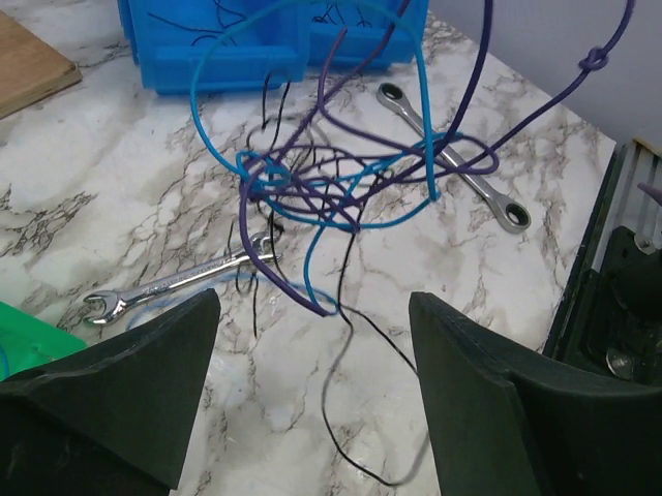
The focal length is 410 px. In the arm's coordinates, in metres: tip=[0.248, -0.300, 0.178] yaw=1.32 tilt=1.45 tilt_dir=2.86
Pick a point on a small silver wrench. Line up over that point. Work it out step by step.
Small silver wrench: pixel (511, 214)
Going straight down, the gripper lands at: (261, 399)
Gap right in the image ≈ 0.253 m
Gap up in the image ≈ 0.210 m
Image right, in the arm's axes = (cos(yaw), sin(yaw)) = (cos(1.32), sin(1.32)) = (0.248, 0.969)
Image up, in the arm's axes = (-sin(yaw), cos(yaw)) = (-0.969, 0.248)
Move = gap right × image right + gap up × image up = 0.253 × (0.248, 0.969) + 0.210 × (-0.969, 0.248) = (-0.141, 0.297) m
Target = tip + move = (0.248, -0.300) + (-0.141, 0.297) = (0.107, -0.003) m
Distance to move = √((-0.141)² + 0.297²) = 0.329 m
Lined up already (within 0.02 m)? 0.329 ≥ 0.02, so no
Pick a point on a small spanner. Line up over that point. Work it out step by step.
Small spanner: pixel (118, 302)
Going straight down, the gripper lands at: (261, 399)
Gap right in the image ≈ -0.105 m
Gap up in the image ≈ 0.057 m
Image right, in the arm's axes = (cos(yaw), sin(yaw)) = (cos(1.32), sin(1.32)) = (0.248, 0.969)
Image up, in the arm's axes = (-sin(yaw), cos(yaw)) = (-0.969, 0.248)
Move = gap right × image right + gap up × image up = -0.105 × (0.248, 0.969) + 0.057 × (-0.969, 0.248) = (-0.081, -0.088) m
Target = tip + move = (0.248, -0.300) + (-0.081, -0.088) = (0.167, -0.388) m
Distance to move = √((-0.081)² + (-0.088)²) = 0.120 m
Lined up already (within 0.02 m)? 0.120 ≥ 0.02, so no
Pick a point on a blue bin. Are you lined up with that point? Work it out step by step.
Blue bin: pixel (366, 31)
Going straight down, the gripper lands at: (261, 399)
Gap right in the image ≈ 0.069 m
Gap up in the image ≈ 0.373 m
Image right, in the arm's axes = (cos(yaw), sin(yaw)) = (cos(1.32), sin(1.32)) = (0.248, 0.969)
Image up, in the arm's axes = (-sin(yaw), cos(yaw)) = (-0.969, 0.248)
Move = gap right × image right + gap up × image up = 0.069 × (0.248, 0.969) + 0.373 × (-0.969, 0.248) = (-0.344, 0.159) m
Target = tip + move = (0.248, -0.300) + (-0.344, 0.159) = (-0.096, -0.141) m
Distance to move = √((-0.344)² + 0.159²) = 0.379 m
Lined up (within 0.02 m)? 0.379 ≥ 0.02, so no
